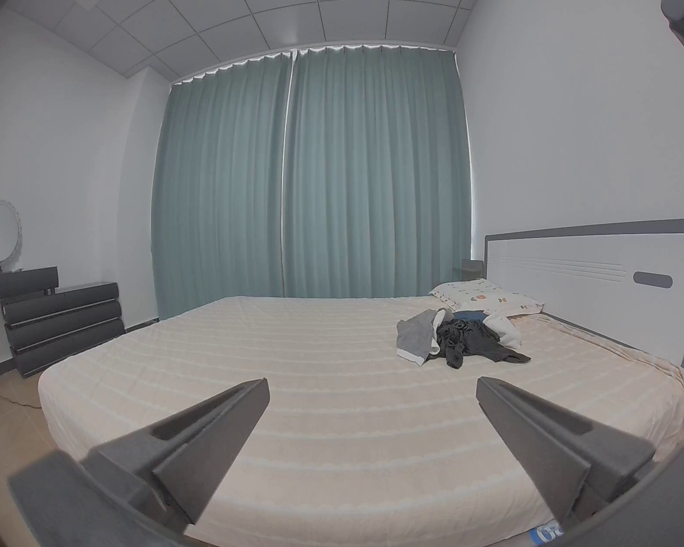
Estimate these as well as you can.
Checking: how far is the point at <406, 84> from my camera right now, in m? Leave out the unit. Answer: 1.73
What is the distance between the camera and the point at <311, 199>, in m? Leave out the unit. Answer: 1.95
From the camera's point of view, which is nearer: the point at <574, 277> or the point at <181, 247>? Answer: point at <574, 277>
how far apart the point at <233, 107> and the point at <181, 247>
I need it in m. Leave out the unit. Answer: 1.55
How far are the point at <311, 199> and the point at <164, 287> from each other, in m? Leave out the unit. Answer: 1.94
